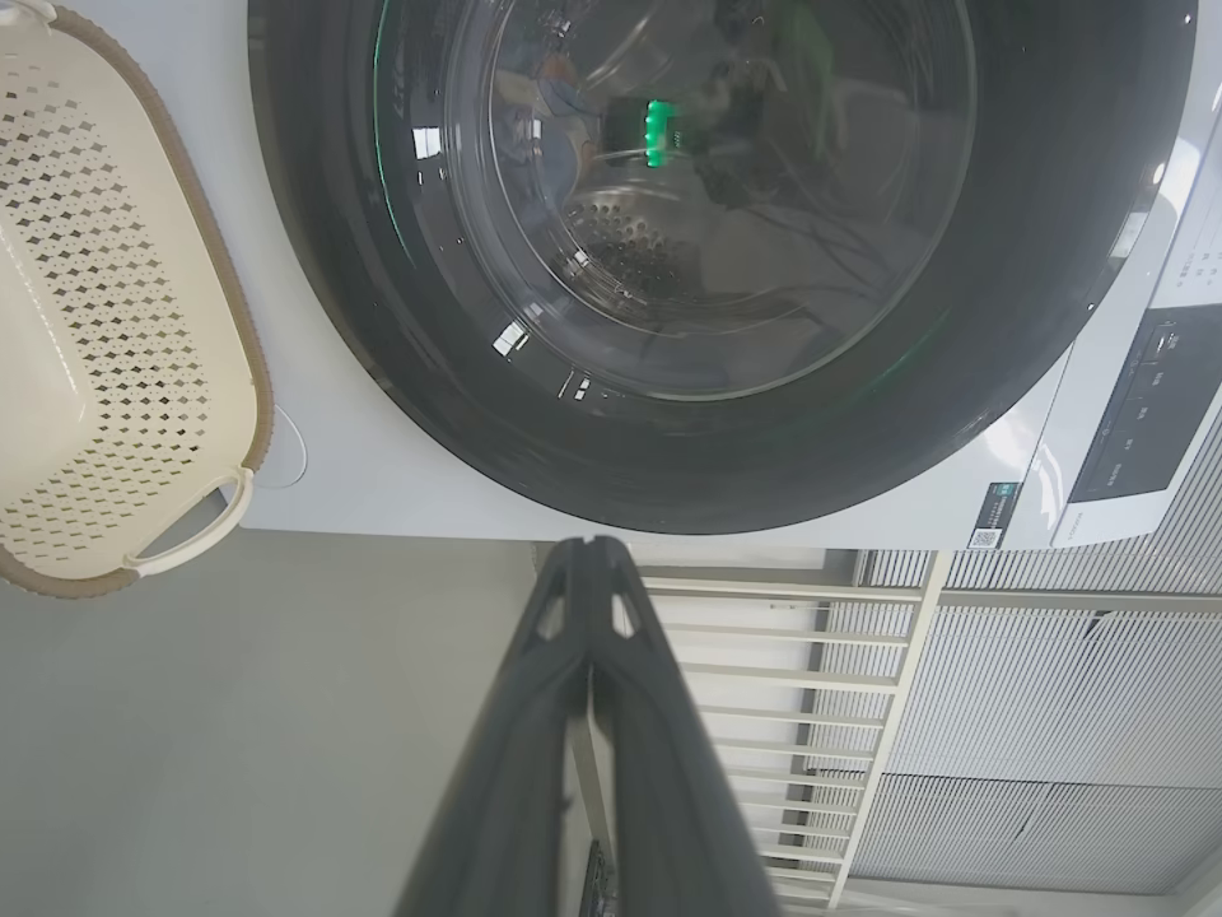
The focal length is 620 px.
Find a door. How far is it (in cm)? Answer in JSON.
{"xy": [684, 445], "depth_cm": 41.9}
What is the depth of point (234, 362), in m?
0.455
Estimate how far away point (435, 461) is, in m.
0.501
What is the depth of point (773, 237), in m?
0.391
